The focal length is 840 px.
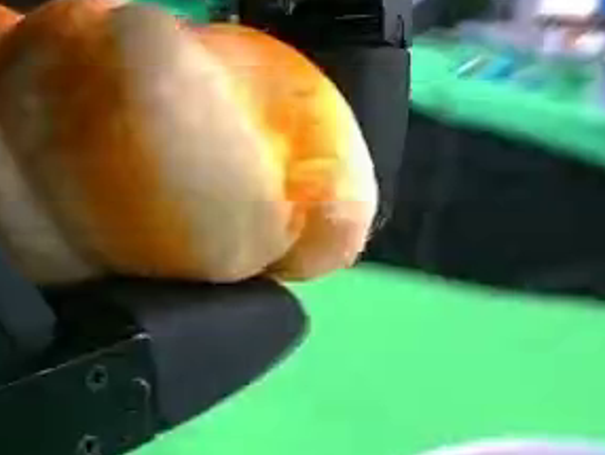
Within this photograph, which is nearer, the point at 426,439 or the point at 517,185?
the point at 426,439

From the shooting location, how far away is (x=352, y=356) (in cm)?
37.8

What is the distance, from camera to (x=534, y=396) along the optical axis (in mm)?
373

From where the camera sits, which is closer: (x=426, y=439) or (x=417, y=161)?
(x=426, y=439)

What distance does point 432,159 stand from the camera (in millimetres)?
790

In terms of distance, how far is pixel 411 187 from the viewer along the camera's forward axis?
795 mm

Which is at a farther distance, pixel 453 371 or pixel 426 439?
pixel 453 371

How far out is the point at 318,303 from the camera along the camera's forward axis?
0.43 metres

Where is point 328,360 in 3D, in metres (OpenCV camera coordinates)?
(0.011, 0.057, 0.368)

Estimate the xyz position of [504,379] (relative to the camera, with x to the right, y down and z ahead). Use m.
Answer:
(0.090, 0.068, 0.384)

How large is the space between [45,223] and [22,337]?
0.01 meters

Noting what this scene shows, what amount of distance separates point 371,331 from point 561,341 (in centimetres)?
10.9

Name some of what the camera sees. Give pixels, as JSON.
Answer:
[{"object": "bread", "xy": [108, 147]}]

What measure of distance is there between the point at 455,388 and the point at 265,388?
0.09m

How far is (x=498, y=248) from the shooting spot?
2.684 ft

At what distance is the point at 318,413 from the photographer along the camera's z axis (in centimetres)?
32.1

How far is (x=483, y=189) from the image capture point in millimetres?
802

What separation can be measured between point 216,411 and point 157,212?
0.22 m
